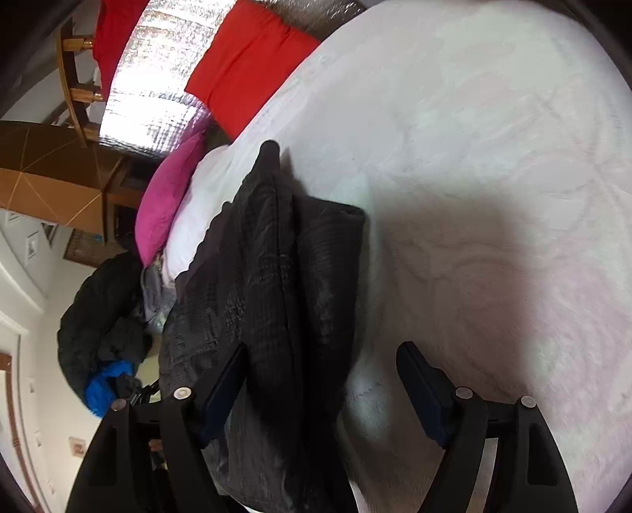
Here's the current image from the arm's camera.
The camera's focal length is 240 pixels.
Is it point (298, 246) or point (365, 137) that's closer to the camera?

Point (298, 246) is in front.

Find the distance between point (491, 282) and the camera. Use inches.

3.5 in or so.

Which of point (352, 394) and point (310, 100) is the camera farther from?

Point (310, 100) is more distant.

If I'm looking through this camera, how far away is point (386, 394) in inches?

The depth is 4.7 in.

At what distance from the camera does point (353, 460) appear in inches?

4.7 in or so.

